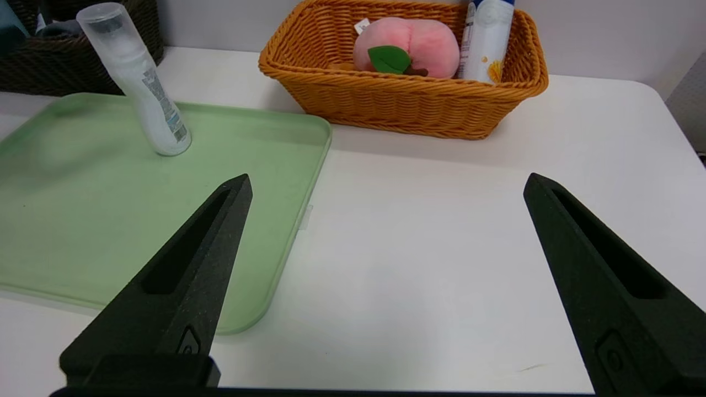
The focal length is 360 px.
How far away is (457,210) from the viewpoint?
1.147 feet

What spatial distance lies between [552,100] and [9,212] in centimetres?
63.0

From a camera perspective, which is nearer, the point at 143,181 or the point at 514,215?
the point at 514,215

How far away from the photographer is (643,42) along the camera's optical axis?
459 mm

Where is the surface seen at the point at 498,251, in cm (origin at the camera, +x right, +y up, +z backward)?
(12.6, -4.3, -31.7)

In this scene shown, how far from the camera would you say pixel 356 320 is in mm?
276

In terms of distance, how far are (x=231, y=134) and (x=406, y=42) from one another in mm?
226

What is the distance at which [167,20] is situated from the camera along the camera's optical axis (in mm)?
554

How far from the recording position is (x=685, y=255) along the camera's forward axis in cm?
31.4

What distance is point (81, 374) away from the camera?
62mm

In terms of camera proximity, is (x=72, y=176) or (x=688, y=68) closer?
(x=72, y=176)

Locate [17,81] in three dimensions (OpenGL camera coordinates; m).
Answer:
(-0.451, 0.162, -0.476)

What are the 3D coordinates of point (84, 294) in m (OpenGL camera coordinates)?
(-0.223, -0.075, -0.292)

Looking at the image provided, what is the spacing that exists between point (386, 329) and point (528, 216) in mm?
180

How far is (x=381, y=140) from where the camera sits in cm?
42.1

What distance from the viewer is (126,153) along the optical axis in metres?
0.409

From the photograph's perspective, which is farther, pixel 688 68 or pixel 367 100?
pixel 688 68

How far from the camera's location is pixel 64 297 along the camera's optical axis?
0.946 ft

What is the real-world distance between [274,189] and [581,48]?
444 mm

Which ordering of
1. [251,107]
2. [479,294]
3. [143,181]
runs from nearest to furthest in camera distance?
[479,294] < [143,181] < [251,107]

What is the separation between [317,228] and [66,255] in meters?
0.225

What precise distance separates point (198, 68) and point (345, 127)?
0.899 ft

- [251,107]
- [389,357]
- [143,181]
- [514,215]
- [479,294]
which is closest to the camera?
[389,357]
